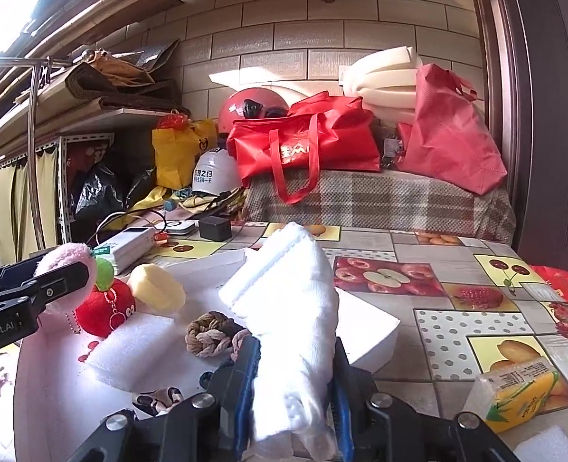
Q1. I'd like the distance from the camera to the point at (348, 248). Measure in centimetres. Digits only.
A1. 53.0

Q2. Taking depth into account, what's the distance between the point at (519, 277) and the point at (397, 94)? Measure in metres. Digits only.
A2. 0.572

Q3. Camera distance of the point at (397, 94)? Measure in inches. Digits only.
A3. 28.1

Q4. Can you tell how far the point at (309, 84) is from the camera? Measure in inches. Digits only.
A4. 40.0

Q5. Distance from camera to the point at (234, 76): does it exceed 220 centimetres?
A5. no

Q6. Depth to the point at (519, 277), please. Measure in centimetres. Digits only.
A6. 38.0

